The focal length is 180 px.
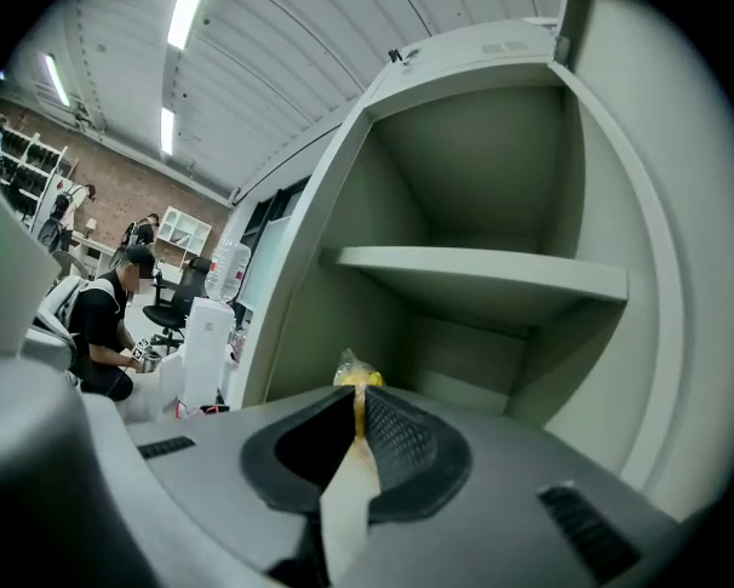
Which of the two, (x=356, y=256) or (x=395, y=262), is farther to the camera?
(x=356, y=256)

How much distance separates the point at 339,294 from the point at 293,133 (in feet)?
8.343

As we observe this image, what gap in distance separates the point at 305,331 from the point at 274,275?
2.69 inches

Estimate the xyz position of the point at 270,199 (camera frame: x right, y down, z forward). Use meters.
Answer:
(-1.681, -1.673, 2.763)

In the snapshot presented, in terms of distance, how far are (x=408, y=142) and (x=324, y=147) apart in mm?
1872

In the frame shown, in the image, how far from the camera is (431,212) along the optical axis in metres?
0.424

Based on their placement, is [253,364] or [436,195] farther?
[436,195]

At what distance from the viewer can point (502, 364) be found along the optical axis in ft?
1.114

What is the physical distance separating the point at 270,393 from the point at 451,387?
15.51 inches

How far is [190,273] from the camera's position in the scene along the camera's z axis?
5.350 feet

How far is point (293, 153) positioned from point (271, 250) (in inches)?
47.39

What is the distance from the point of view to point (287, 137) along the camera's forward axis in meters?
1.732

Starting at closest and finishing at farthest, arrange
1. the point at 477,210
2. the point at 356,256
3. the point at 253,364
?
the point at 253,364 → the point at 356,256 → the point at 477,210

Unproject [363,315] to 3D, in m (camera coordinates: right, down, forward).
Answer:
(-0.005, 0.034, 0.285)

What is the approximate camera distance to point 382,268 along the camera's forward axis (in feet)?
0.589

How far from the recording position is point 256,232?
2527 millimetres

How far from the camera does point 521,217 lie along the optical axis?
314mm

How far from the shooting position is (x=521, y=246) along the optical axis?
36.6 cm

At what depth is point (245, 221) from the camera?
9.446ft

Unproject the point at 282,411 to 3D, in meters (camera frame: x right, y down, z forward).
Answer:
(-0.034, 0.048, 0.063)

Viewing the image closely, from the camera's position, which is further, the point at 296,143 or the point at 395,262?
the point at 296,143

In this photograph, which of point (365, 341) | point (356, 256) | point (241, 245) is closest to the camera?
point (356, 256)

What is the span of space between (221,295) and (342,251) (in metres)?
1.318
